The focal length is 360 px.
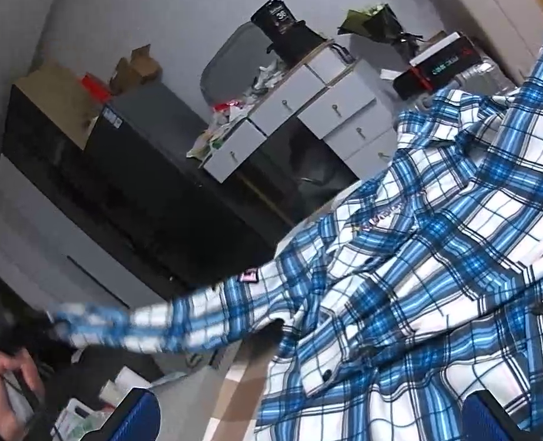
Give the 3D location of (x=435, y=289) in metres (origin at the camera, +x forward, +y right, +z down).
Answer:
(0.274, 0.135, 0.054)

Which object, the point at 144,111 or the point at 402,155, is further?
the point at 144,111

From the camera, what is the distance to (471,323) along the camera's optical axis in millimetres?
227

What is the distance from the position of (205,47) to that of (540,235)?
81.77 inches

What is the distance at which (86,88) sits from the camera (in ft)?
6.711

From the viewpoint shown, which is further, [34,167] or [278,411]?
[34,167]

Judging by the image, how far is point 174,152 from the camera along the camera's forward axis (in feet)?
6.270

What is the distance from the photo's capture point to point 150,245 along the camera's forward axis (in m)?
2.416

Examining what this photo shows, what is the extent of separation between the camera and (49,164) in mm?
2263

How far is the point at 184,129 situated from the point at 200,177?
35.2 centimetres

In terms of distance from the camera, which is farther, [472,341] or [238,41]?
[238,41]

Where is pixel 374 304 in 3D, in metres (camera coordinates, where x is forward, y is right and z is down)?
(0.321, 0.095, 0.077)

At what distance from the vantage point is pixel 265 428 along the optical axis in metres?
0.306

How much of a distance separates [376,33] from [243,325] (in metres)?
1.485

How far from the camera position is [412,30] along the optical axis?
1527 mm

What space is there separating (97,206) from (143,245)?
43.9 centimetres

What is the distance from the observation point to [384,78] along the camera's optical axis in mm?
1463

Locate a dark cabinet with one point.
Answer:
[78, 154]
